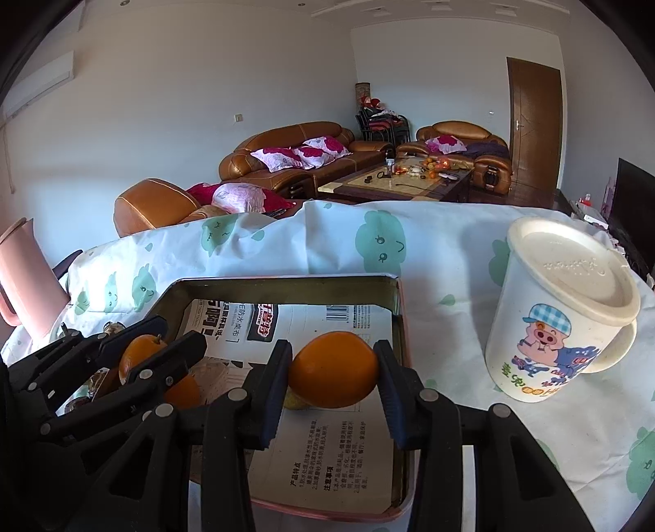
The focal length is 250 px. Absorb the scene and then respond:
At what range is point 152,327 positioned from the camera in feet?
0.433

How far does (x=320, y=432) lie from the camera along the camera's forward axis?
0.131 meters

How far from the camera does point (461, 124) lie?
273.4 centimetres

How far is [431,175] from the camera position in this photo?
1580mm

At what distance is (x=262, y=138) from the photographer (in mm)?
2357

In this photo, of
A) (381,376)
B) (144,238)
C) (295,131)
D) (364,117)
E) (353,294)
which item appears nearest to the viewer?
(381,376)

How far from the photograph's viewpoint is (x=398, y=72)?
292.1 cm

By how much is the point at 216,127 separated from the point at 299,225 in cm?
269.8

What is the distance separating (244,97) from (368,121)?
1.994 meters

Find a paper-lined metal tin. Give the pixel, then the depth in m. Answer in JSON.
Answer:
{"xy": [287, 280], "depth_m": 0.190}

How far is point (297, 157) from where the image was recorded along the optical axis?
7.446ft

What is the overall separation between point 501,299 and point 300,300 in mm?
150

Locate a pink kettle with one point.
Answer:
[25, 278]

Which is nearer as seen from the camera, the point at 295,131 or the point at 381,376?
the point at 381,376

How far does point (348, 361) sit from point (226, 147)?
2866 millimetres

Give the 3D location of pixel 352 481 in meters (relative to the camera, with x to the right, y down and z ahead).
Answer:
(0.012, 0.107, 0.103)

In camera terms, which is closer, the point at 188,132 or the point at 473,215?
the point at 473,215

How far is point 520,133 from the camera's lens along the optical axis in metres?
2.466

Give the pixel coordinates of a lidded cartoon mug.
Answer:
(565, 311)

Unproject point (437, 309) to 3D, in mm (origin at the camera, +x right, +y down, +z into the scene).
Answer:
(89, 23, 194)
